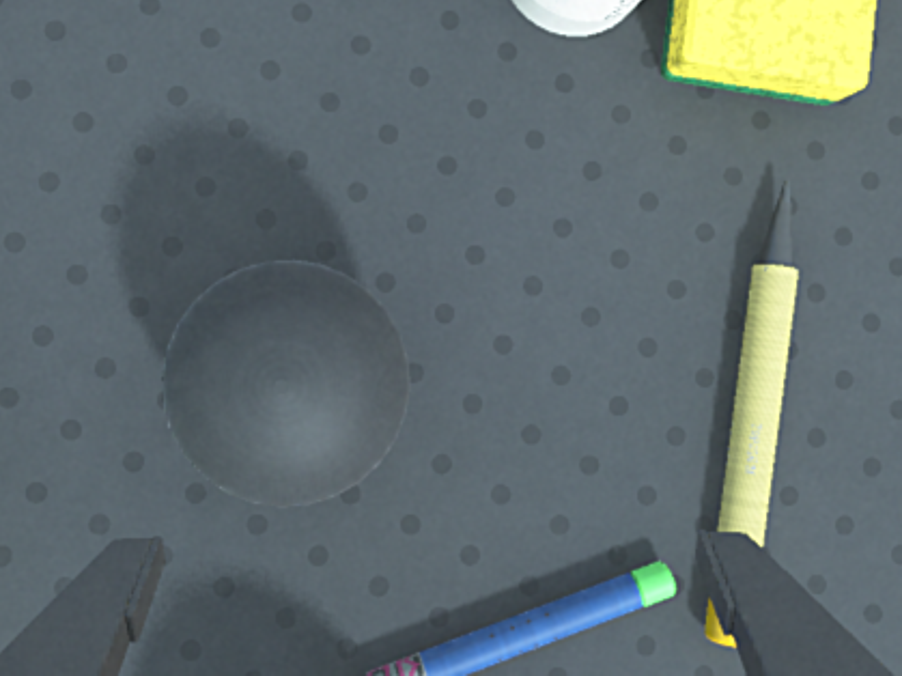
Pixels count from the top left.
Should you shift left or right to be lined up with the sponge? Right
Estimate the camera's range to the marker at (758, 388). Roughly is fine. 307 mm
Work out how far the gripper fingertips are from the pen at (539, 625). Roughly is fine. 185 mm
